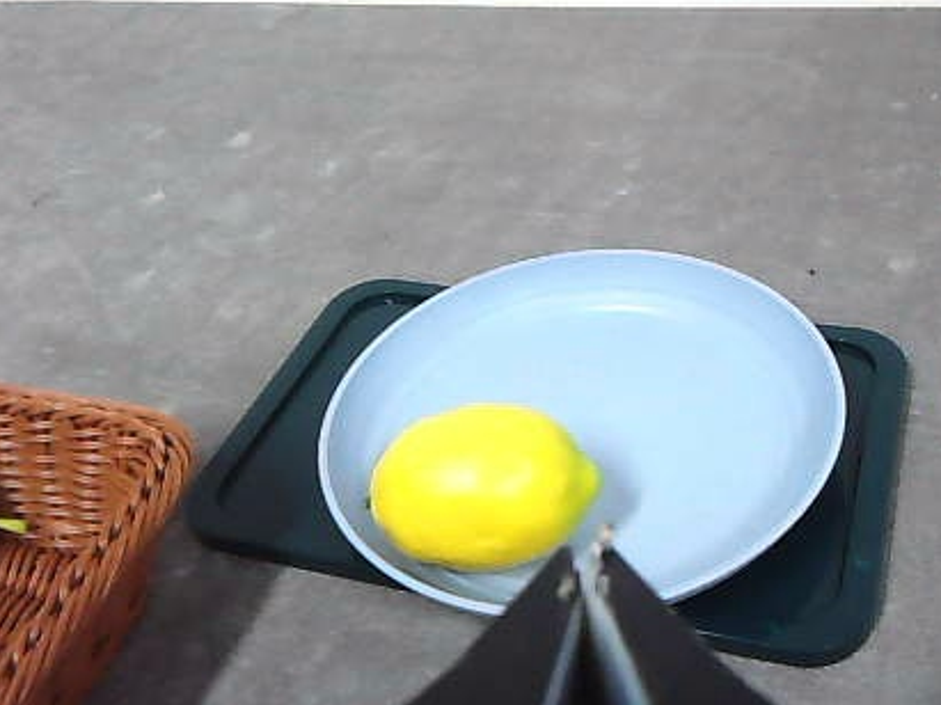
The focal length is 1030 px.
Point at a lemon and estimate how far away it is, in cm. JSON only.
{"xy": [486, 484], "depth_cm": 33.6}
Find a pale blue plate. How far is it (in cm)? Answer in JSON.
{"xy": [708, 378], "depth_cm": 42.2}
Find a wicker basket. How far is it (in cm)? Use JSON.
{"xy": [40, 518], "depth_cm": 40.6}
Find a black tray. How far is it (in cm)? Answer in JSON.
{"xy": [843, 596], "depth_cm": 34.4}
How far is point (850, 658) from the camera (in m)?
0.336
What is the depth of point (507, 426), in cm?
34.7
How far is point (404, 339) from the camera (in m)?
0.440
